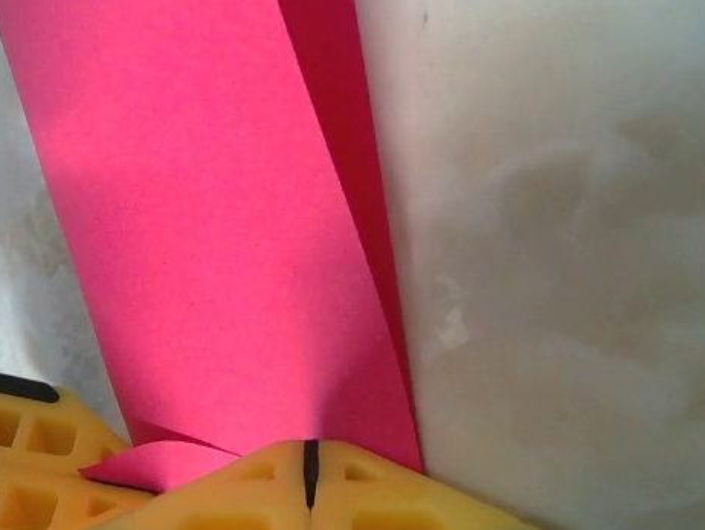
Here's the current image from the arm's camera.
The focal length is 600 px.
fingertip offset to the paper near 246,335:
1 centimeter to the left, 1 centimeter up and 2 centimeters forward
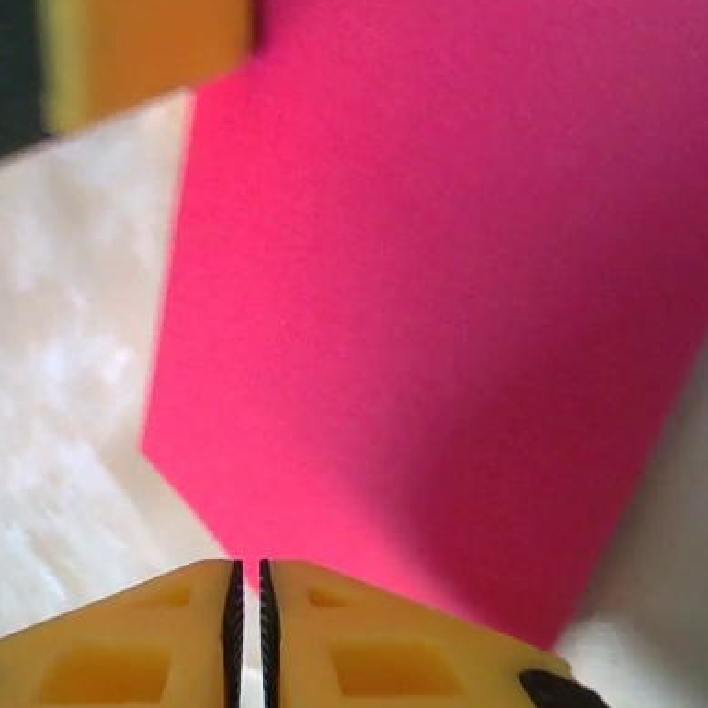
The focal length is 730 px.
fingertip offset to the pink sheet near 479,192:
3 centimeters to the right, 5 centimeters up and 2 centimeters forward
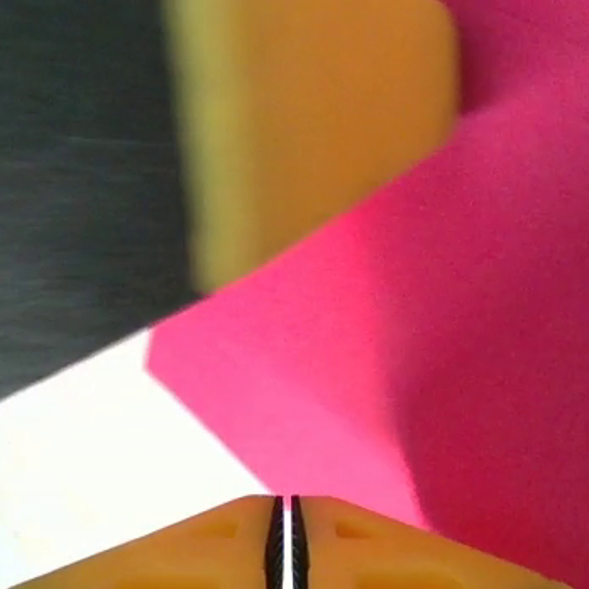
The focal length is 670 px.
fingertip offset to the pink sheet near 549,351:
3 centimeters to the right, 3 centimeters up and 0 centimeters forward
